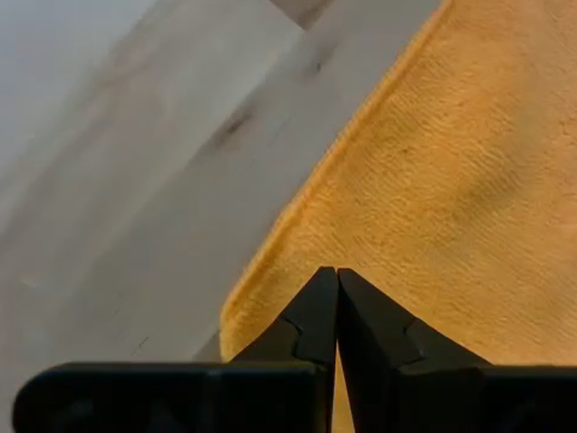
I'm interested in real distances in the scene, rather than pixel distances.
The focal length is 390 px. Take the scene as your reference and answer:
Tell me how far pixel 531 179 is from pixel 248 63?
10.8cm

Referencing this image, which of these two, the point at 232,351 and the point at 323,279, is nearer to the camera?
the point at 323,279

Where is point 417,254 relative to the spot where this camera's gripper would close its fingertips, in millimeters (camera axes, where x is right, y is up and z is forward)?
(29, 7, 23)

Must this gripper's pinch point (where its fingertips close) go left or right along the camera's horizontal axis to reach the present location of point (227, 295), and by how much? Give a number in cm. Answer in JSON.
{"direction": "left", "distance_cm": 3.5}

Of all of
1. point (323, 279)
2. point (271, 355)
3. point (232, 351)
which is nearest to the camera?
point (271, 355)

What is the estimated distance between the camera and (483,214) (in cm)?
13.3

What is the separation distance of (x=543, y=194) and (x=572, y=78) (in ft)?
0.15

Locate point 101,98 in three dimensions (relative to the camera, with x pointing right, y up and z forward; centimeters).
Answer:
(-6.1, 3.9, 13.1)

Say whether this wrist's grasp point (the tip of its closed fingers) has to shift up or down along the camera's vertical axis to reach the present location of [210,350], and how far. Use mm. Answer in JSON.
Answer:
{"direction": "down", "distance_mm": 24}

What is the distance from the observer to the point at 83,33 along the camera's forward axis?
132 mm

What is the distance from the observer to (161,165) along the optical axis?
0.428ft

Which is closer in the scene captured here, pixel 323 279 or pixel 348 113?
pixel 323 279

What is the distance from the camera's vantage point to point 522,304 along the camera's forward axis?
0.436ft

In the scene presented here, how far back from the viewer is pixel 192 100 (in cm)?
13.2

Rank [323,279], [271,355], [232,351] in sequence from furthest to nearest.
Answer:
[232,351], [323,279], [271,355]

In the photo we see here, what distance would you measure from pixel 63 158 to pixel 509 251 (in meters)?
0.15

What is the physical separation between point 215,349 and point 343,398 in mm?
45

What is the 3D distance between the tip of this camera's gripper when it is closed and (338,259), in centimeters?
2.3

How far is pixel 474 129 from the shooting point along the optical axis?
0.13 metres

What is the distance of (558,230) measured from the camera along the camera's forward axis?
0.13 metres

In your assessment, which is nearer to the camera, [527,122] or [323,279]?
[323,279]

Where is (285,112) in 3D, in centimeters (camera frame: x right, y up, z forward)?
(-0.1, 3.6, 13.4)

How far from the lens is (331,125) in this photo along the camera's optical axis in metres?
0.14

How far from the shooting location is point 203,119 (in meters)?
0.13

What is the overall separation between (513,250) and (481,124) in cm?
4.6

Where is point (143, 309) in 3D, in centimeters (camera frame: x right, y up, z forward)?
(-4.6, -3.0, 12.7)

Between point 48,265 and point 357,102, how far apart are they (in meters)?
0.12
